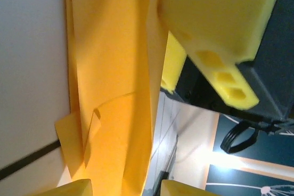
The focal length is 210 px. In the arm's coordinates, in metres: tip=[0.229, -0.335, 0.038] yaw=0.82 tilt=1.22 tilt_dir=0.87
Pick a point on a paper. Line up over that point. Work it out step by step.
Paper: at (113, 90)
Going straight down, the gripper lands at: (71, 175)
Offset right in the picture: about 0.016 m
Offset up in the picture: about 0.040 m
Picture right, in the arm's axes = (cos(yaw), sin(yaw)) = (cos(0.82), sin(0.82)) = (0.682, 0.731)
Picture up, in the arm's axes = (-sin(yaw), cos(yaw)) = (-0.731, 0.682)
Move = offset right * picture right + offset up * picture up = 0.016 * (0.682, 0.731) + 0.040 * (-0.731, 0.682) = (-0.018, 0.039) m
Goal = tip + move = (0.229, -0.335) + (-0.018, 0.039) = (0.211, -0.296) m
Length of the move = sqrt((-0.018)^2 + 0.039^2) = 0.043 m
Lined up already (within 0.02 m)? 0.043 >= 0.02, so no
